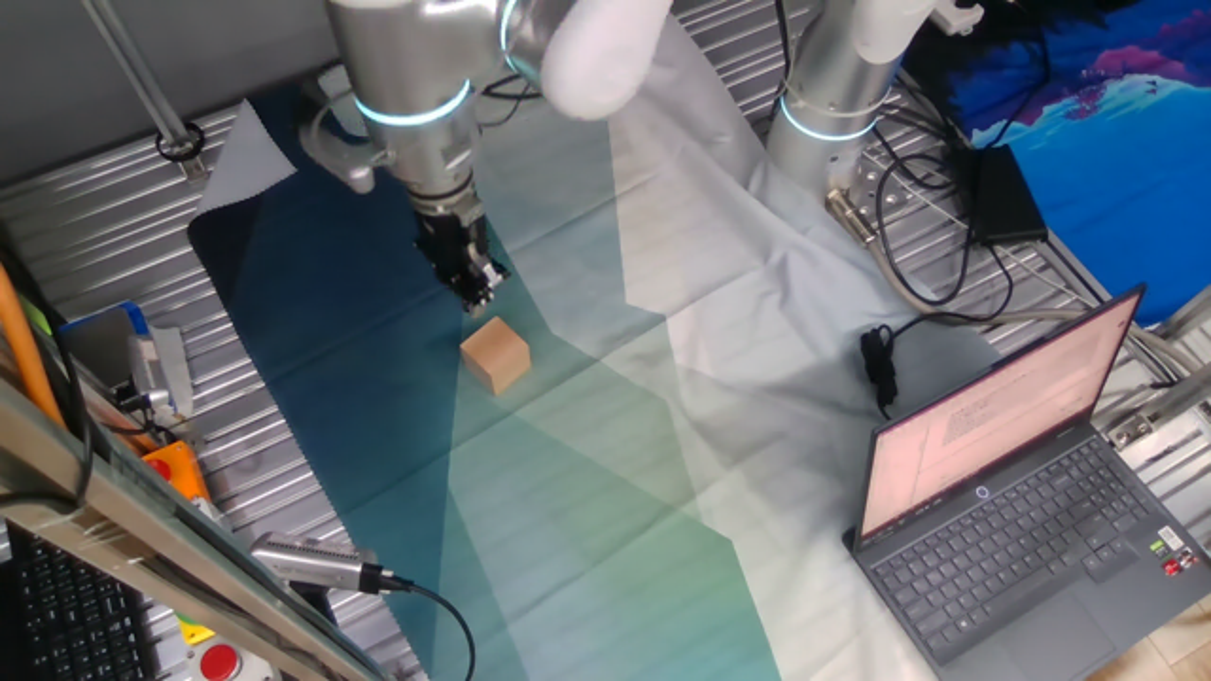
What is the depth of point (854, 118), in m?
1.053
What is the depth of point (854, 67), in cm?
97.8
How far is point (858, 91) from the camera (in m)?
1.012
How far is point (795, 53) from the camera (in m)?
1.034
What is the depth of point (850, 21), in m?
0.922
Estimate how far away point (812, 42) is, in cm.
99.3
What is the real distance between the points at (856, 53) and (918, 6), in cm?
7.7
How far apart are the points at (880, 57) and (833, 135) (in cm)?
12.5
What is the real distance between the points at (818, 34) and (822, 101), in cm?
8.2
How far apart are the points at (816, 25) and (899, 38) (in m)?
0.092
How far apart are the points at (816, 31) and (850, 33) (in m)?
0.056
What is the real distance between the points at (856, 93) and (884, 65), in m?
0.044
